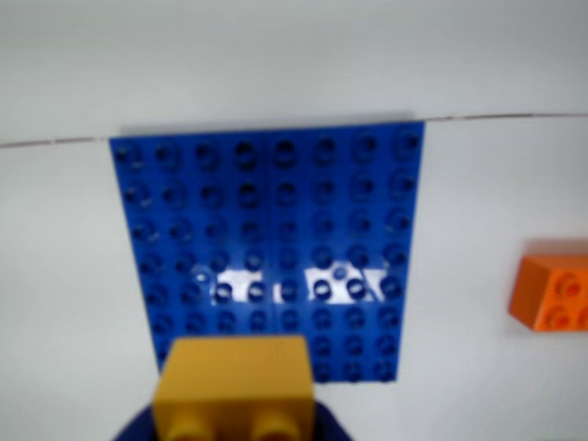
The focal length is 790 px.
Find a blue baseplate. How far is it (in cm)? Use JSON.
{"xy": [277, 231], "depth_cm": 28.8}
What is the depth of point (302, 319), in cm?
30.0
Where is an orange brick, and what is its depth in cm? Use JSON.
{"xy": [553, 292], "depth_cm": 29.3}
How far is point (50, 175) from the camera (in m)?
0.280
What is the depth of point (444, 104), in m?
0.282
